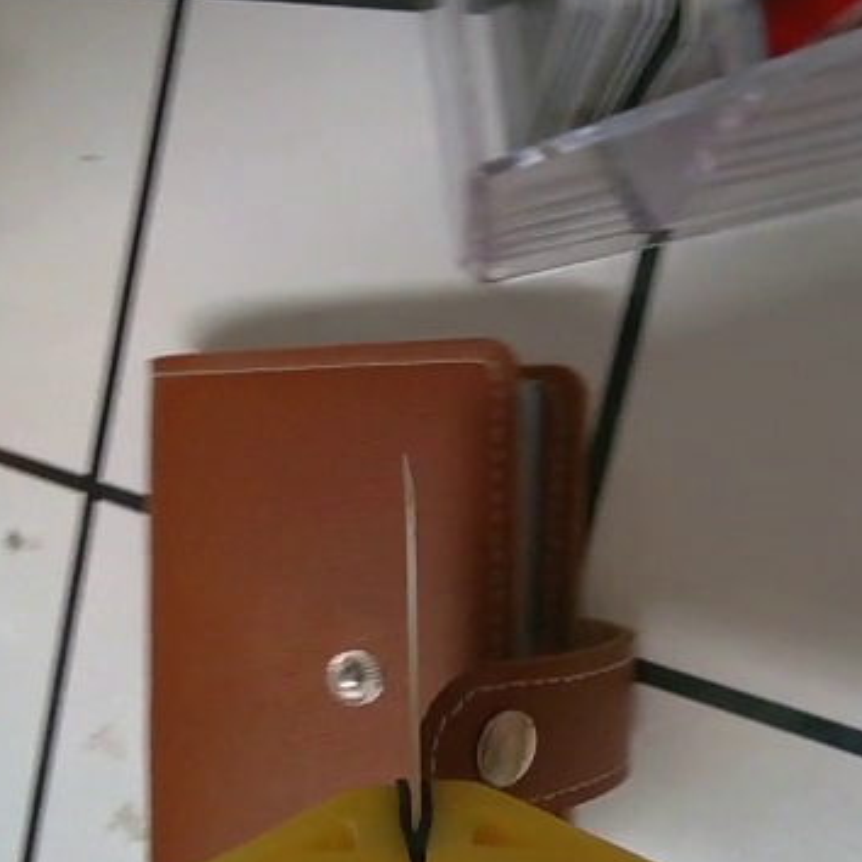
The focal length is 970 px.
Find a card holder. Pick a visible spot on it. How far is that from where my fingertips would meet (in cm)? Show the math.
Where the fingertips would meet: pixel (419, 842), depth ≈ 9.3 cm
Card holder: pixel (283, 451), depth ≈ 15.4 cm
Ahead = object depth - fingertip depth = 15.4 - 9.3 = 6.1 cm
Right of the fingertips ≈ -2.0 cm
Down from the fingertips ≈ -4.0 cm
Total distance = √(ahead² + right² + down²) = √(6.1² + (-2.0)² + (-4.0)²) = 7.6 cm
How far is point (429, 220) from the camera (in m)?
0.165
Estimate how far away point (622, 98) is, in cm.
10.9
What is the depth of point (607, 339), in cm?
15.4
